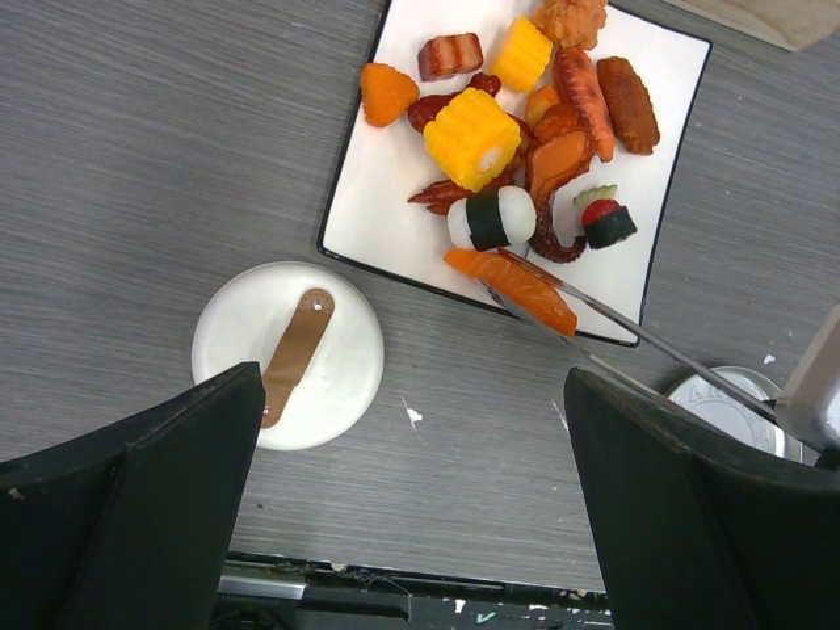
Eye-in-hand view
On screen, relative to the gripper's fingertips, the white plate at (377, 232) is higher.
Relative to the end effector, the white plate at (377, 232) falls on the left.
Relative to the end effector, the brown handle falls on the left.
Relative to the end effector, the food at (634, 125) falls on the right.
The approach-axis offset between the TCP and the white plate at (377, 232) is 15 cm.
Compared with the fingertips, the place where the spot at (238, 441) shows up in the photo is lower.
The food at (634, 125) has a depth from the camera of 33 cm.
